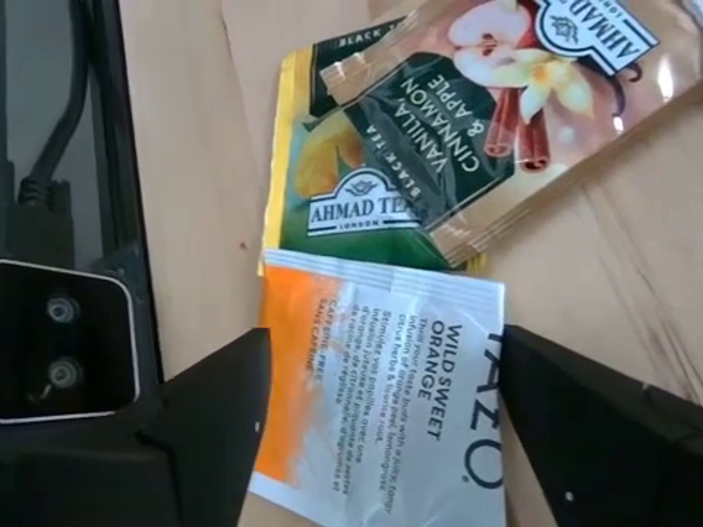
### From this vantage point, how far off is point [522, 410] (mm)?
Looks like 94 millimetres.

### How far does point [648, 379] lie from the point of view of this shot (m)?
The depth is 0.091 metres.

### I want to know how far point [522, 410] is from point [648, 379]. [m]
Roughly 0.024 metres in a straight line.

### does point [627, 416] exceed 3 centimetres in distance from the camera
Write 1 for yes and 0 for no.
1

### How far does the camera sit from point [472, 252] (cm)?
Estimated at 10.3 centimetres.

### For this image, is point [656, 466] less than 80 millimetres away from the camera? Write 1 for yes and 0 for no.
1

